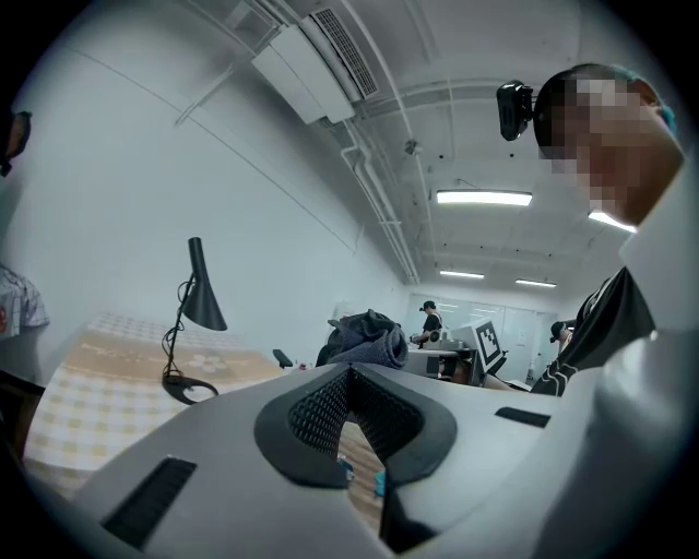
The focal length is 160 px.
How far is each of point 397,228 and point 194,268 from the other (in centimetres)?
280.2

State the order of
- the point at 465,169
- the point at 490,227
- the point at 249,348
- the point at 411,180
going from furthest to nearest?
the point at 490,227
the point at 411,180
the point at 465,169
the point at 249,348

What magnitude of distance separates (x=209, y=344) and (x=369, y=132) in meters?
2.50

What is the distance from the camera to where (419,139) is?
5.998ft

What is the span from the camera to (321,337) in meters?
2.21

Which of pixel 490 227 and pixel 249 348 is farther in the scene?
pixel 490 227

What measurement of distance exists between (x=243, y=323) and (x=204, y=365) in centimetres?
73.8

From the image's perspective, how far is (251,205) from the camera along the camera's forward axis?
4.057 ft

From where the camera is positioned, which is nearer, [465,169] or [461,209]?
[465,169]

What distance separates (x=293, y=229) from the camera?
1.66m

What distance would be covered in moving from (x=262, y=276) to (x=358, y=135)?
1754mm

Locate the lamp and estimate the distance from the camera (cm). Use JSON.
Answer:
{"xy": [200, 297], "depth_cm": 39.5}

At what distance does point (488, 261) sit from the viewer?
4.10 m

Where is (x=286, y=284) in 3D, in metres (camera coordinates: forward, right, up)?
(1.662, -0.650, -0.033)

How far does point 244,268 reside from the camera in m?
1.26

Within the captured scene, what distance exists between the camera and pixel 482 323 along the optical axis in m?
0.19

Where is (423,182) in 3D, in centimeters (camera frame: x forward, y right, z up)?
(187.3, 97.3, 129.4)

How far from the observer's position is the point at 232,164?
3.306 ft
